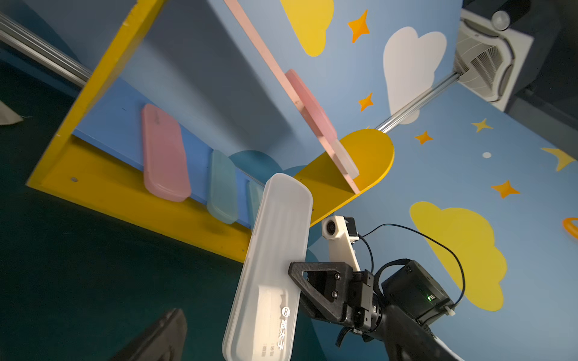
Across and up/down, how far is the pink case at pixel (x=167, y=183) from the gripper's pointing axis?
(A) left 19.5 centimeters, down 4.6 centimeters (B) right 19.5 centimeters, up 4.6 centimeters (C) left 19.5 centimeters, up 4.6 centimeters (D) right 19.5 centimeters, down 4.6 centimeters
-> (A) left 19.5 centimeters, down 4.6 centimeters
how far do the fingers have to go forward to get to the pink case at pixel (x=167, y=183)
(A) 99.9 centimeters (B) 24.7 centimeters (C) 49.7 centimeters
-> (B) 24.7 centimeters
